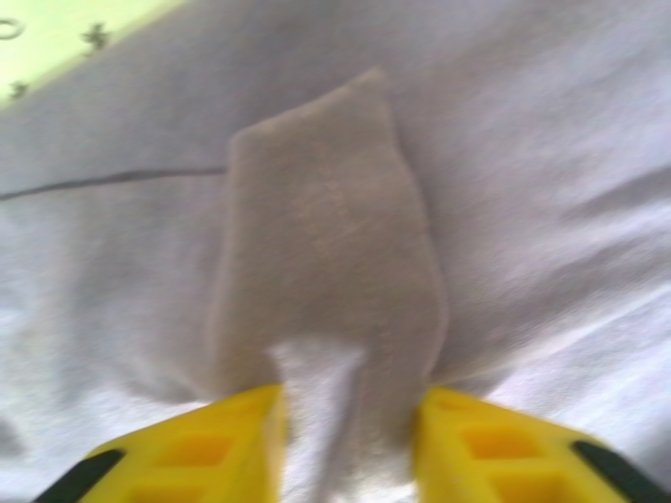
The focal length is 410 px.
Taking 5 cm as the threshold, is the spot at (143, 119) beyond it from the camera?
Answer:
Yes.
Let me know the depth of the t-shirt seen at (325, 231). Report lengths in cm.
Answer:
8.1
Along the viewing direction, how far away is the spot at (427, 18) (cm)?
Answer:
7.7
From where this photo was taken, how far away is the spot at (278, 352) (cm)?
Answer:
8.6
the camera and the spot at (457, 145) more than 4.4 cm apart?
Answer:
Yes.
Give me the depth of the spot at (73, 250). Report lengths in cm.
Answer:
9.1
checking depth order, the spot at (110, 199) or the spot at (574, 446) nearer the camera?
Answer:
spot at (574, 446)
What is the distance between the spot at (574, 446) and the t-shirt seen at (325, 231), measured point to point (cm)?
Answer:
5.5
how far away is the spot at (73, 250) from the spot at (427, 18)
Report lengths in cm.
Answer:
8.9
